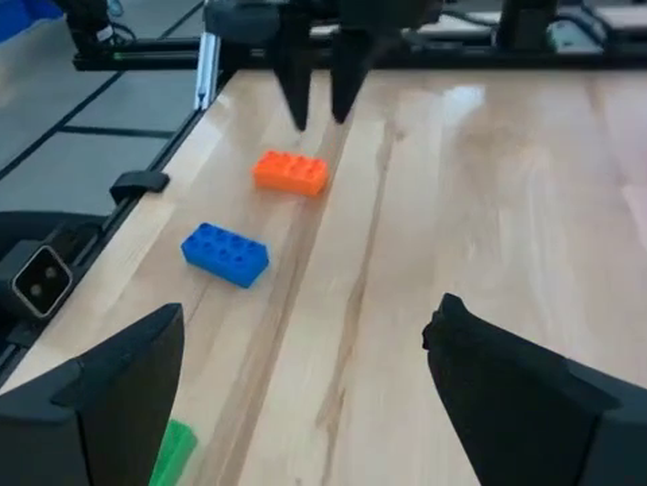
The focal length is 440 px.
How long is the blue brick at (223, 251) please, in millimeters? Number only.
64
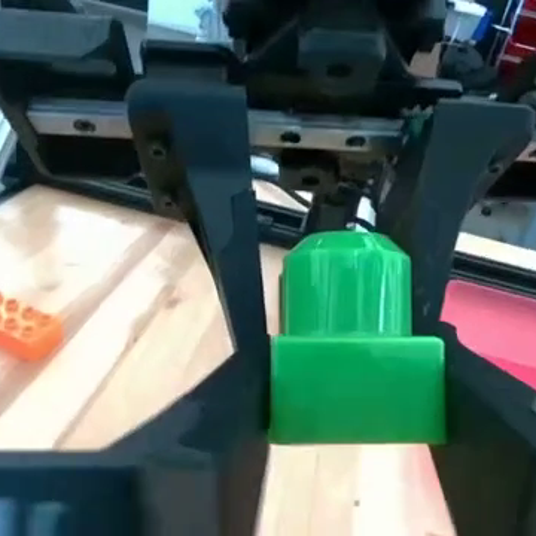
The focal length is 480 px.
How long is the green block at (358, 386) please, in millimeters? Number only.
31
